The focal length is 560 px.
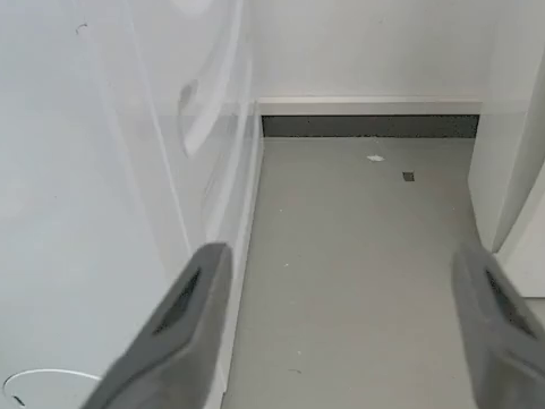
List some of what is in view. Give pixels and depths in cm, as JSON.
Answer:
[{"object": "washing machine", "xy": [5, 167], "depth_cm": 31.1}]

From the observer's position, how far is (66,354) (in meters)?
0.434

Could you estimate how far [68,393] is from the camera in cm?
47.7

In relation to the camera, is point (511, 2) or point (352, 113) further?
point (352, 113)

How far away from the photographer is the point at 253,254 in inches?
28.80

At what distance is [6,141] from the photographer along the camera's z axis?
0.300m

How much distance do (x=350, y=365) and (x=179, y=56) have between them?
0.364 metres

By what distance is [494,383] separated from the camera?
0.084 meters

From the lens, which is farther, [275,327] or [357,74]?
[357,74]

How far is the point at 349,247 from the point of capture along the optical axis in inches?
28.48

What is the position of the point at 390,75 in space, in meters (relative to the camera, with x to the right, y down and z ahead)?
(0.174, -0.190, 0.819)

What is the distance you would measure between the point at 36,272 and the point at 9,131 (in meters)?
0.110

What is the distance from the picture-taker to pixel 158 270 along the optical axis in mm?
361

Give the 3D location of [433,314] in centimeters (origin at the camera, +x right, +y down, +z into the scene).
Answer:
(18.7, 12.7, 63.0)

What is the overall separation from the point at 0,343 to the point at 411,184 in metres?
0.565

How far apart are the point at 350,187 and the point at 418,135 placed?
160 millimetres

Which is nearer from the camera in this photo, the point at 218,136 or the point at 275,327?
the point at 218,136

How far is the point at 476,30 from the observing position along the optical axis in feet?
2.469
